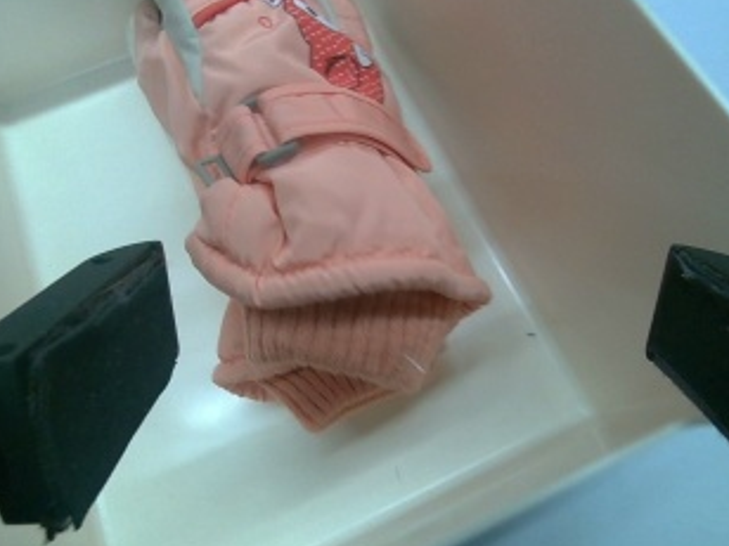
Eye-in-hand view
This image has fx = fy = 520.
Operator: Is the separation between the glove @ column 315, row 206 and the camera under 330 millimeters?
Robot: Yes
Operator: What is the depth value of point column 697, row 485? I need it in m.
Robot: I'd say 0.207 meters.
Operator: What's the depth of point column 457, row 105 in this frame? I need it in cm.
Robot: Point column 457, row 105 sits about 24.6 centimeters away.
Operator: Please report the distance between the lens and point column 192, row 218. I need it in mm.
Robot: I'd estimate 251 millimeters.
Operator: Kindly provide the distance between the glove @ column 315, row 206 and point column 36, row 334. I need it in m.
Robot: Around 0.082 meters.
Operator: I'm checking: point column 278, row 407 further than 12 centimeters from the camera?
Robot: Yes
